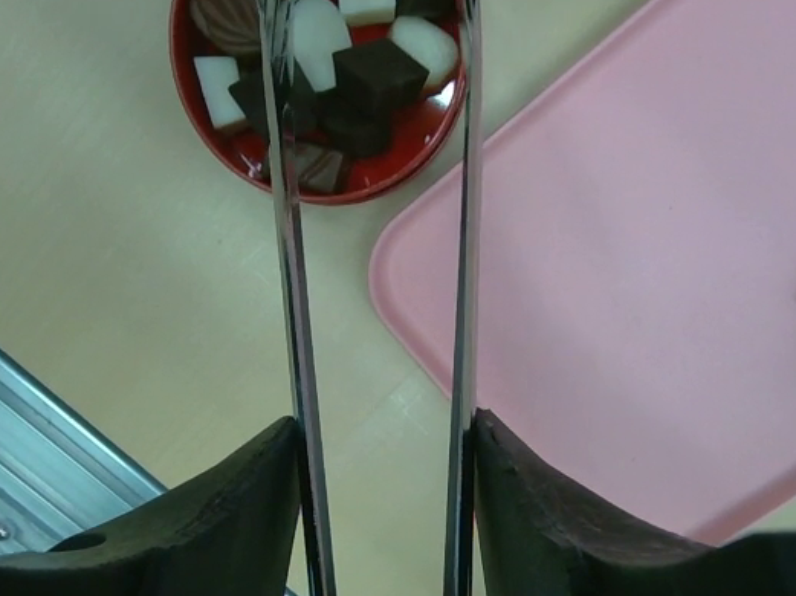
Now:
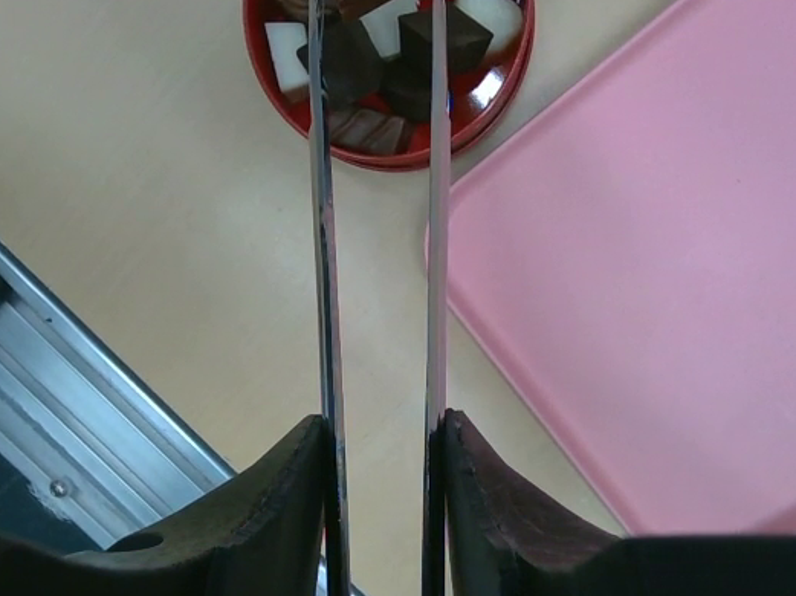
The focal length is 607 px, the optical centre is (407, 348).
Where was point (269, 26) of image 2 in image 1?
[199, 60]
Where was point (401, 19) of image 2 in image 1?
[335, 55]
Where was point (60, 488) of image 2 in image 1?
[2, 531]
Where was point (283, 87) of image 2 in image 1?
[216, 123]
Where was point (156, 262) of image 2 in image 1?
[92, 298]
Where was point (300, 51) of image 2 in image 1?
[232, 87]
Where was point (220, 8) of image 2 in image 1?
[146, 35]
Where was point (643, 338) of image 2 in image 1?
[585, 360]
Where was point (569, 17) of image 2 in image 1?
[504, 48]
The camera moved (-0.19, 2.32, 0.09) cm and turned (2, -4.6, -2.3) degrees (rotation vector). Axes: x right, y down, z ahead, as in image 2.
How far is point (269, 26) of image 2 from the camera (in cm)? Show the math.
Same point in image 1: (199, 60)
Lens distortion: small
Corrected for the turn = (199, 60) rotated by (-2, 4.6, 2.3) degrees = (266, 85)
Shift in y = 85 − 26 = 59 px
Pixels from centre = 85 − 348 = -263 px
Depth = (focal length × move down − pixels from centre × move ahead) ÷ shift = (607 × 2.32 − (-263) × 0.09) ÷ 59 = (1408.24 − (-23.67)) ÷ 59 = 1431.91 ÷ 59 = 24.3 cm
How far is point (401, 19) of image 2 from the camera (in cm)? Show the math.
Same point in image 1: (335, 55)
Lens distortion: small
Corrected for the turn = (335, 55) rotated by (-2, 4.6, 2.3) degrees = (396, 81)
Shift in y = 81 − 19 = 62 px
Pixels from centre = 81 − 348 = -267 px
Depth = (focal length × move down − pixels from centre × move ahead) ÷ shift = (607 × 2.32 − (-267) × 0.09) ÷ 62 = (1408.24 − (-24.03)) ÷ 62 = 1432.27 ÷ 62 = 23.1 cm
